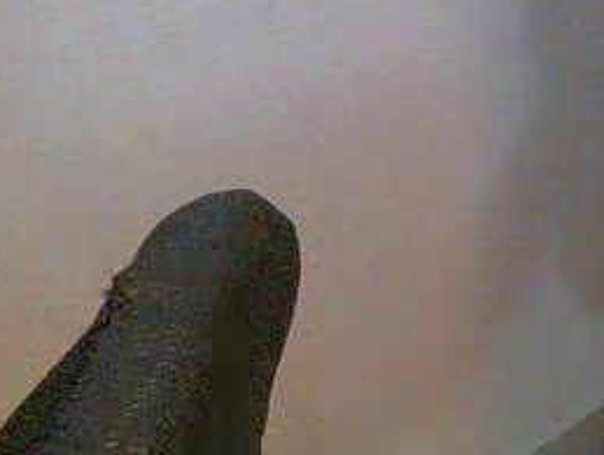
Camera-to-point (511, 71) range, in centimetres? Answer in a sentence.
I'd estimate 48.2 centimeters.
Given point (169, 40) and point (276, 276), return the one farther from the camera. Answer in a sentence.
It would be point (169, 40).
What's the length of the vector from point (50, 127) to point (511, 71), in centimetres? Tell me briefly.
Looks like 23.3 centimeters.
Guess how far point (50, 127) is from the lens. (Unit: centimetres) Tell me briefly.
38.2 centimeters.
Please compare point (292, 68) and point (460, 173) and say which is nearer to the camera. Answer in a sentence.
The nearer one is point (292, 68).
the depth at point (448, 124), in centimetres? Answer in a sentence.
It's about 48.8 centimeters away.
